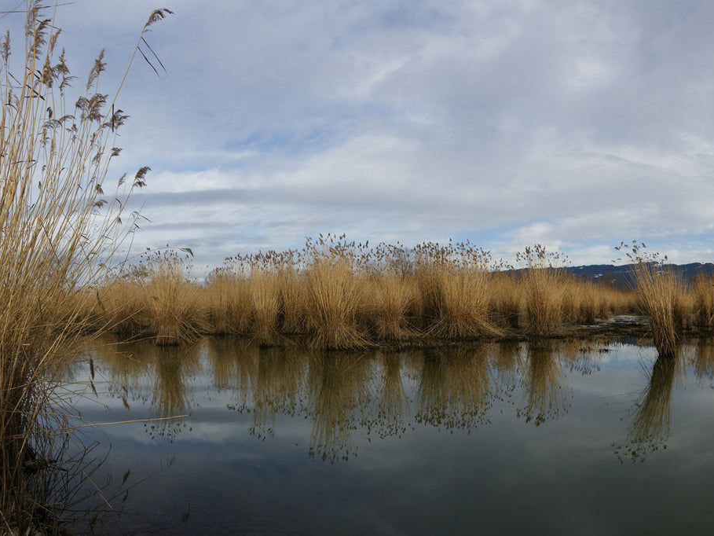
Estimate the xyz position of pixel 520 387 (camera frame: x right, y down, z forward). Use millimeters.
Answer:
(1716, 1252, 4877)

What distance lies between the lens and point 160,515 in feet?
7.46

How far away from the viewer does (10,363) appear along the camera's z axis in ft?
7.22

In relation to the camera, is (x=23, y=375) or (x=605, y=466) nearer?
(x=23, y=375)

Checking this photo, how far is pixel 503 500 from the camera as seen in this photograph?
245 cm

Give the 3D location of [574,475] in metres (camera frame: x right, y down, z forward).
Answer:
(1.28, 1.23, 2.73)

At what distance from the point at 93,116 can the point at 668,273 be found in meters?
8.75

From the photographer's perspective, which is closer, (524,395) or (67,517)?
(67,517)

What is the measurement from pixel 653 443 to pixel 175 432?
351 cm

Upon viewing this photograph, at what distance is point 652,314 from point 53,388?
757cm

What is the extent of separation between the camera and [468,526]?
7.19 feet

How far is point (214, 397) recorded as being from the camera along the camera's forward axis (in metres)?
4.58

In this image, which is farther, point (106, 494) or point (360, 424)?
point (360, 424)

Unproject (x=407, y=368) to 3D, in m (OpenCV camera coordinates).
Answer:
(0.63, 1.25, 5.80)

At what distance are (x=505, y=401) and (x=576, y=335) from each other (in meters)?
5.55

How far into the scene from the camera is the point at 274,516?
7.44 ft

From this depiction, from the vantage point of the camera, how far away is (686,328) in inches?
383

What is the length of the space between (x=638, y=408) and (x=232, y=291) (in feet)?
24.7

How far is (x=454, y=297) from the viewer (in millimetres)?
8120

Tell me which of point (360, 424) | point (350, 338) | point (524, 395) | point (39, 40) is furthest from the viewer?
point (350, 338)

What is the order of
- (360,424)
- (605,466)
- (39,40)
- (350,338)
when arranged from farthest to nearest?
1. (350,338)
2. (360,424)
3. (605,466)
4. (39,40)

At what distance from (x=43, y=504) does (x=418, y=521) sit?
6.02 ft

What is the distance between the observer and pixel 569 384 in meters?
5.01
